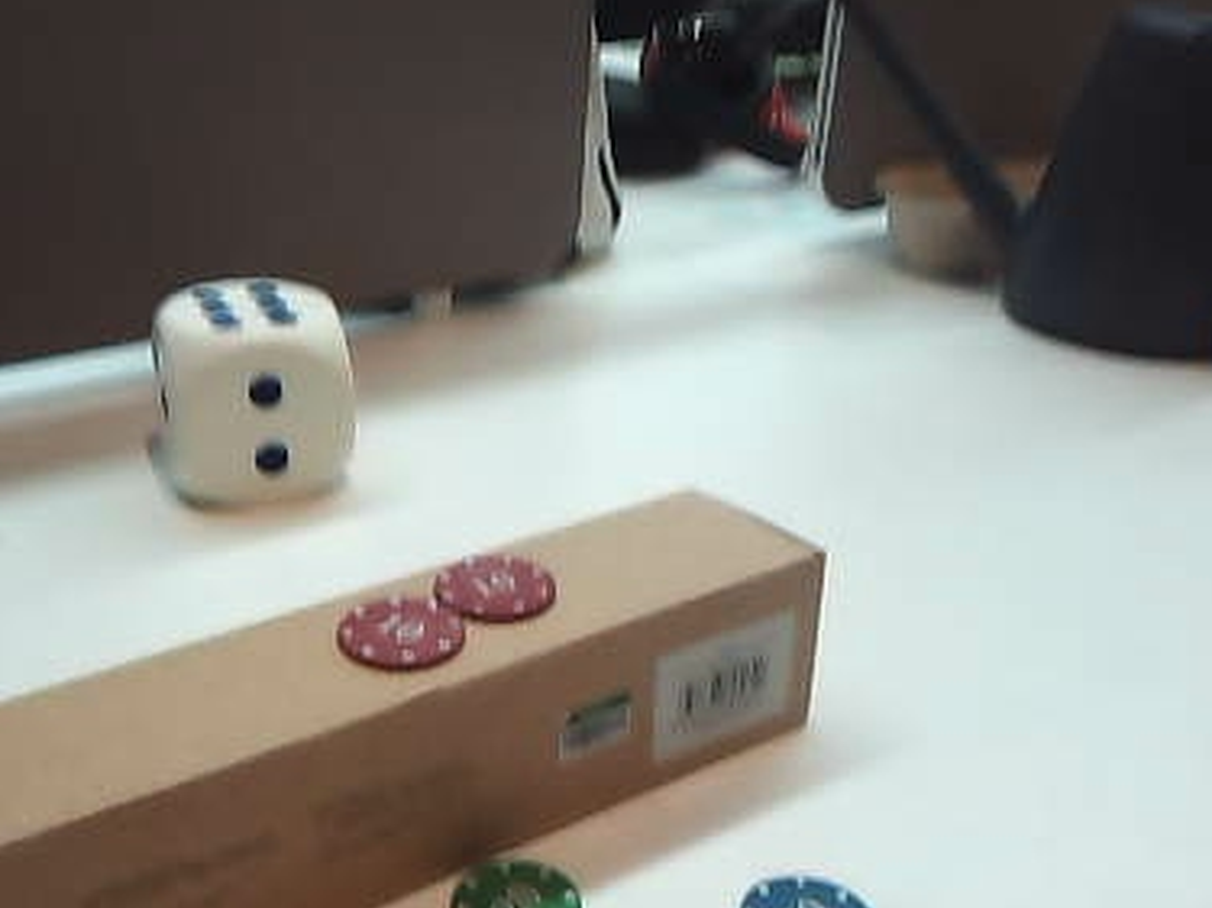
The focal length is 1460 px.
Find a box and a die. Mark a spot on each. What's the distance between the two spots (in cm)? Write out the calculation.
Box: pixel (127, 832), depth ≈ 37.2 cm
Die: pixel (250, 350), depth ≈ 63.3 cm
Difference across the image ≈ 15.4 cm
Depth difference = 63.3 - 37.2 = 26.1 cm
Distance = √(difference across the image² + depth difference²) = √(15.4² + 26.1²) = 30.3 cm
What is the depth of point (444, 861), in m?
0.438
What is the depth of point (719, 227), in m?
1.069
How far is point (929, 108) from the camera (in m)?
0.904
